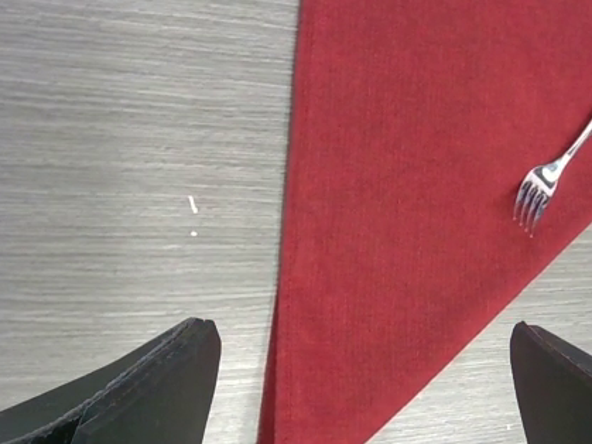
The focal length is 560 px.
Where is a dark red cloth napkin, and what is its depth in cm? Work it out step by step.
Location: (464, 44)
Edges: (303, 2), (556, 255)
Apparent size = √((556 - 303)² + (255 - 2)²) = 358 px
Physical size ≈ 25.1 cm
Distance from the camera = focal length · physical size / apparent size = 560 · 25.1 / 358 = 39.3 cm
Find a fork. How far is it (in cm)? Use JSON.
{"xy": [539, 185], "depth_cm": 41.1}
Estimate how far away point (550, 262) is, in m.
0.417
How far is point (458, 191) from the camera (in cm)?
39.2
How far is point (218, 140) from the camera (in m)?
0.339
